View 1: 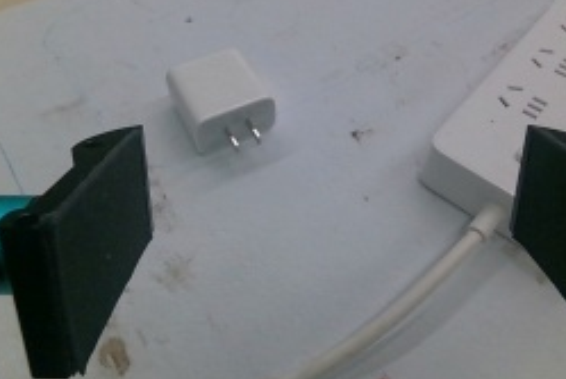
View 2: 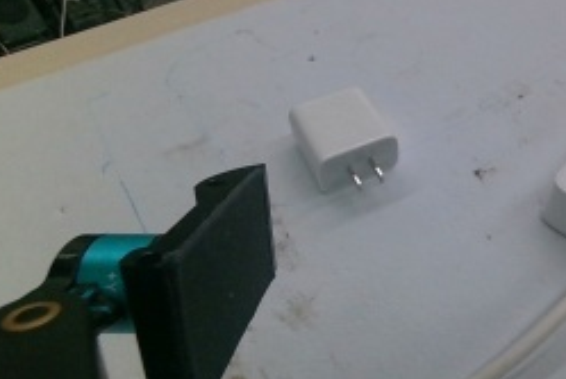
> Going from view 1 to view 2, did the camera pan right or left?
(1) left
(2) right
1
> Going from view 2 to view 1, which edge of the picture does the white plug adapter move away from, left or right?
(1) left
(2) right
2
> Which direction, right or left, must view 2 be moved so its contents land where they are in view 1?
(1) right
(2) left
2
